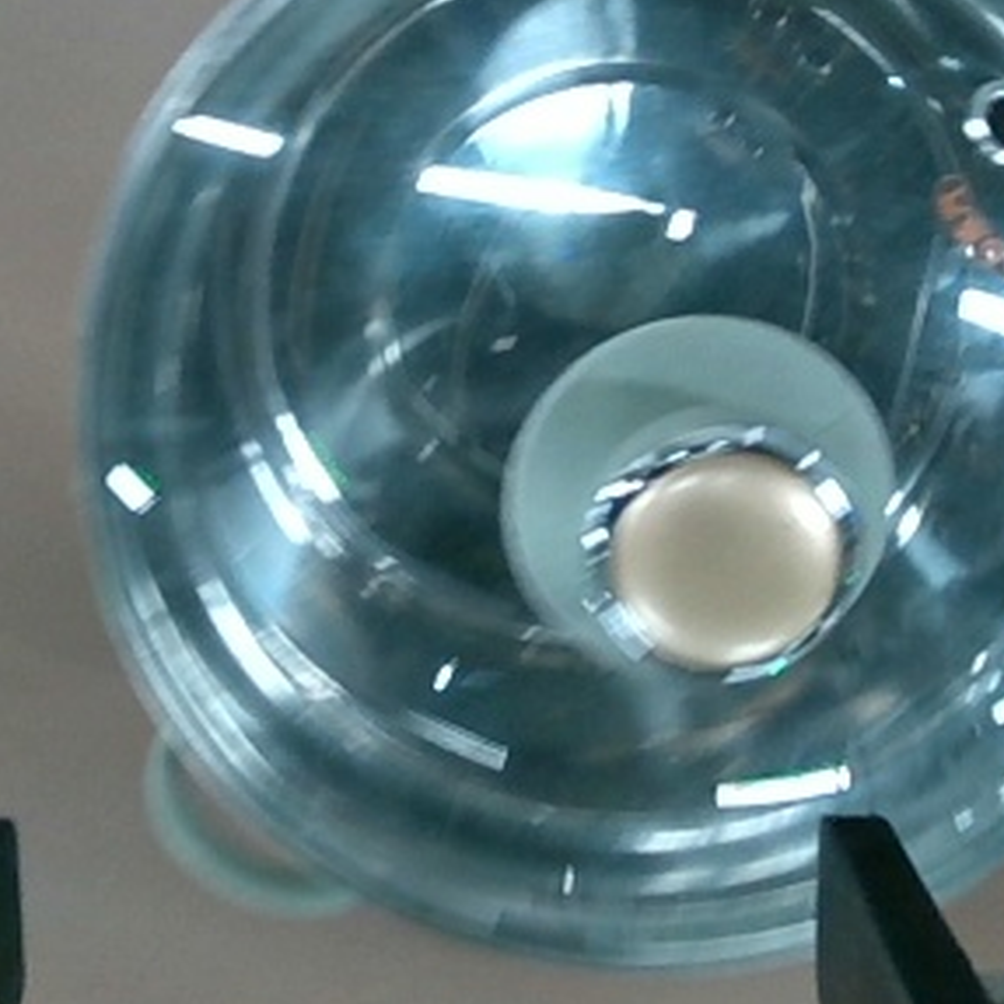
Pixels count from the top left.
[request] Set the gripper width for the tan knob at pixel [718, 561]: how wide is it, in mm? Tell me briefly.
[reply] Side to side, the width of the tan knob at pixel [718, 561] is about 36 millimetres.
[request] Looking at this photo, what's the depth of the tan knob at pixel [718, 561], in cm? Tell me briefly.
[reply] Looking through the camera, the tan knob at pixel [718, 561] is about 21.9 centimetres away.
